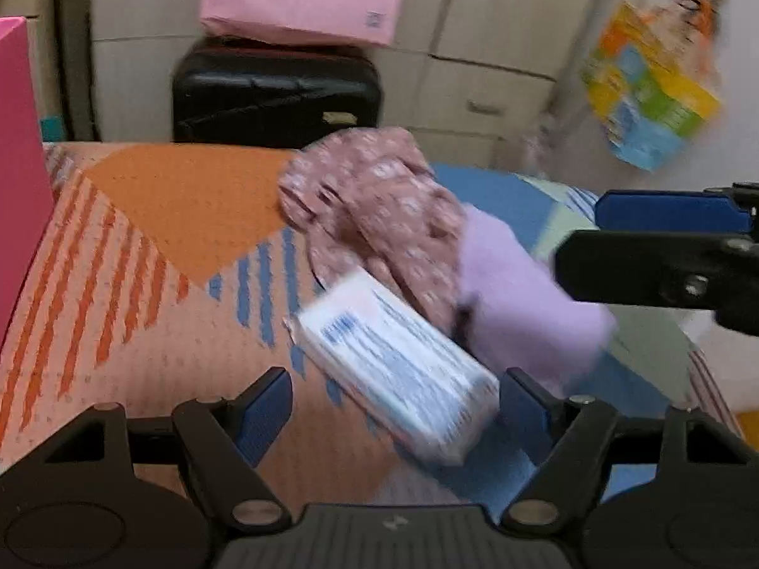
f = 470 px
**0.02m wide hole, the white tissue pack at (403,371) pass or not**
nope

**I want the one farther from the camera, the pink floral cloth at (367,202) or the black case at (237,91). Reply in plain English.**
Comparing the black case at (237,91) and the pink floral cloth at (367,202), the more distant object is the black case.

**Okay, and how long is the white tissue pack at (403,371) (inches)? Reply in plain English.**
The object referred to as the white tissue pack at (403,371) is roughly 3.3in long.

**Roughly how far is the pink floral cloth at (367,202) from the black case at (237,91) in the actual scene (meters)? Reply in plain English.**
The black case at (237,91) lies at a distance from the pink floral cloth at (367,202) of about 0.584m.

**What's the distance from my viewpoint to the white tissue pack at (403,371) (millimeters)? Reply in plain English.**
Measured from the camera, the white tissue pack at (403,371) is 176mm away.

